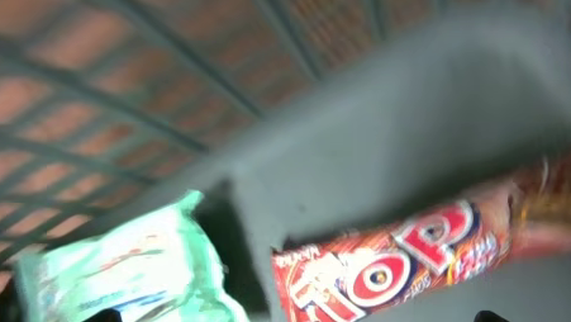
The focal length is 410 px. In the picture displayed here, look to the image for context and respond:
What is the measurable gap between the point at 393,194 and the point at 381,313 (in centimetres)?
6.0

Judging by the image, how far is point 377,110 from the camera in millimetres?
217

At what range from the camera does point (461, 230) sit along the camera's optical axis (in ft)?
0.572

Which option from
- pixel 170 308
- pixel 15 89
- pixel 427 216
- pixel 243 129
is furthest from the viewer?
pixel 243 129

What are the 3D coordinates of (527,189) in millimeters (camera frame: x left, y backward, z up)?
(-103, -172, -12)

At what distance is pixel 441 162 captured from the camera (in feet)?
0.667

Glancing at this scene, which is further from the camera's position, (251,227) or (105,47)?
(251,227)

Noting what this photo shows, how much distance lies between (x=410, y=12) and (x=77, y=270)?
21.6 centimetres

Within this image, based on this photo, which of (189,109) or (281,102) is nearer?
(189,109)

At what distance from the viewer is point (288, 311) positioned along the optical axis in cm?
20.7

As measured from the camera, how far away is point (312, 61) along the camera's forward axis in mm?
195

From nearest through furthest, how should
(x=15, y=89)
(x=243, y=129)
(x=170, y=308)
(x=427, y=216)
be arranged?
(x=15, y=89) < (x=427, y=216) < (x=170, y=308) < (x=243, y=129)

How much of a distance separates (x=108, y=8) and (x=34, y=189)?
0.352 ft

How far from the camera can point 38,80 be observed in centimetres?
13.5

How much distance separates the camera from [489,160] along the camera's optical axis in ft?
0.646

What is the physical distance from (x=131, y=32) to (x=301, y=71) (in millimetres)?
86

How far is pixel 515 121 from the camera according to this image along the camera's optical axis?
0.644 ft

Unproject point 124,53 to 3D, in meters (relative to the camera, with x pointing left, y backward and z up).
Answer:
(0.054, -0.141, 0.036)

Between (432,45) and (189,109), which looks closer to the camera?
(189,109)

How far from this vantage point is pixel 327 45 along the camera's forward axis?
188 millimetres

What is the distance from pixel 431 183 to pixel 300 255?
0.243ft

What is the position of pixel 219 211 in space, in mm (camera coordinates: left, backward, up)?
(37, -234, -29)

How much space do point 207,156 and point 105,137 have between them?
0.064 meters
